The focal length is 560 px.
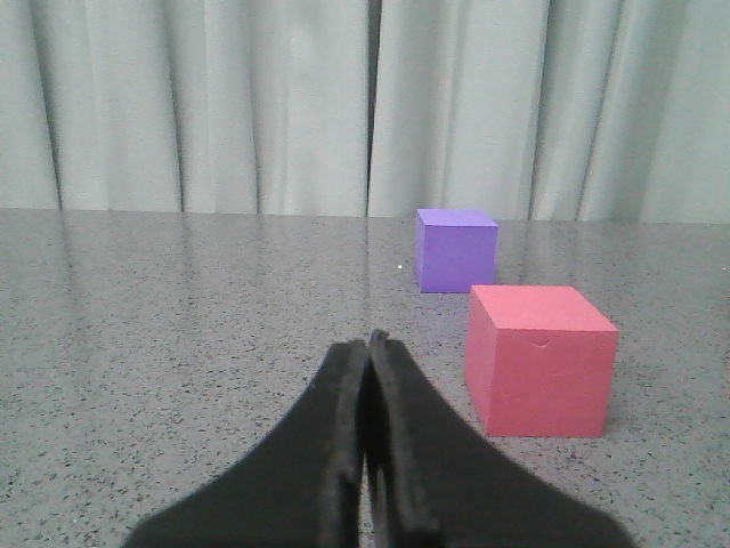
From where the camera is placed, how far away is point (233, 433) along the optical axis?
0.937 ft

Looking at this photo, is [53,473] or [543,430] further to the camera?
[543,430]

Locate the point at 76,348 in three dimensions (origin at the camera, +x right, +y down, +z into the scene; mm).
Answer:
(-187, 63, 368)

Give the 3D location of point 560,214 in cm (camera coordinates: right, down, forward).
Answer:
(24.6, -4.7, 71.2)

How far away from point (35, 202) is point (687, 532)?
2.432ft

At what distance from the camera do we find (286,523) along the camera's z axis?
0.05 m

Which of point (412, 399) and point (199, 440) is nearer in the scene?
point (412, 399)

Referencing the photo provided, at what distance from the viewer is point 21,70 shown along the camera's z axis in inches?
25.83

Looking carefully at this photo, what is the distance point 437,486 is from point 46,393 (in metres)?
0.32

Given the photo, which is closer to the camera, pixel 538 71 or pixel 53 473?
pixel 53 473

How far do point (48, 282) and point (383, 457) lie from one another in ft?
1.56

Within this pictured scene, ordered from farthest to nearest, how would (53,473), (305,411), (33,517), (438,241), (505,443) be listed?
(438,241), (505,443), (53,473), (33,517), (305,411)

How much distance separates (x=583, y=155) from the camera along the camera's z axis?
69.1cm

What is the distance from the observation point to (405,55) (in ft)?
2.15

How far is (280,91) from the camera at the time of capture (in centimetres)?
68.1

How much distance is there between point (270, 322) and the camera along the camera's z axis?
0.41 m

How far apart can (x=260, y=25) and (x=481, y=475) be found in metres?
0.68

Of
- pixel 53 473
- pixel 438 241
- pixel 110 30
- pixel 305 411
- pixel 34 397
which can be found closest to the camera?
pixel 305 411

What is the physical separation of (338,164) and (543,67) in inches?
10.56

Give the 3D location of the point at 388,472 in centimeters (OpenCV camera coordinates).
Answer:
(0.3, 3.1, 8.0)

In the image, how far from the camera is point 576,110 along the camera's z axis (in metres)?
0.66

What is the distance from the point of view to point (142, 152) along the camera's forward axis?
0.69m

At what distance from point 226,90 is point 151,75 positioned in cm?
8.7
